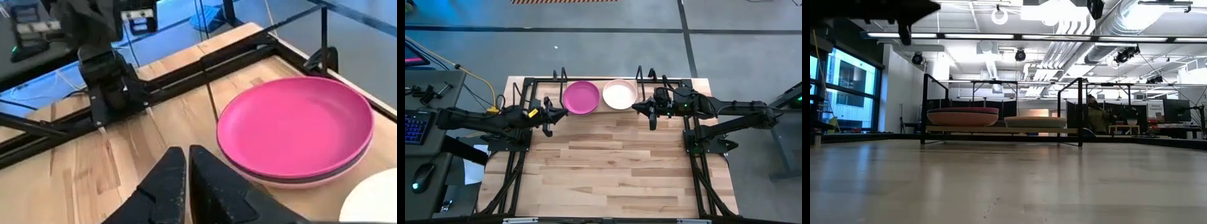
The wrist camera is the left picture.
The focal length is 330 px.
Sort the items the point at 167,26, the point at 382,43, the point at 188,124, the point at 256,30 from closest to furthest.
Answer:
the point at 188,124, the point at 256,30, the point at 382,43, the point at 167,26

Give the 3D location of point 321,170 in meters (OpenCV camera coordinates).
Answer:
(0.134, 0.065, 0.391)

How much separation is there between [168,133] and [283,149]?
25.1cm

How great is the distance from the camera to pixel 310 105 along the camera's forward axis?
1.645ft

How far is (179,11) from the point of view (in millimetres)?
3172

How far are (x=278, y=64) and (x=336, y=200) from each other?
39.0 centimetres

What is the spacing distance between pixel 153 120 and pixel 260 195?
620 millimetres

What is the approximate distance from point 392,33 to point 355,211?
7.369 ft

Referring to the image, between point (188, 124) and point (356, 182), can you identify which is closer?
point (356, 182)

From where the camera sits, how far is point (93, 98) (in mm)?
755

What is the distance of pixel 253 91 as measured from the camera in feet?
1.754

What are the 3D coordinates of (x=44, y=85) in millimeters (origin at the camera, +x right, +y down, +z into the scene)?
(-453, -79, 921)

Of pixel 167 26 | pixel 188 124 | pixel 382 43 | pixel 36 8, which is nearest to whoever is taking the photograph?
pixel 36 8

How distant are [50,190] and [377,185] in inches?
20.14

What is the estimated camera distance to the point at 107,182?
0.575m

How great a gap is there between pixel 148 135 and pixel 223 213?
596mm

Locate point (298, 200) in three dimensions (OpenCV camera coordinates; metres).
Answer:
(0.116, 0.106, 0.415)

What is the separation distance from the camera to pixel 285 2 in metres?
2.992

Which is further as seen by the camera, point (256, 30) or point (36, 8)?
point (256, 30)

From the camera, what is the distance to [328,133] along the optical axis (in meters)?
0.460

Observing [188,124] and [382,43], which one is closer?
[188,124]

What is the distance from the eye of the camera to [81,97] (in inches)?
32.27

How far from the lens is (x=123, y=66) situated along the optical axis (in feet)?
2.184
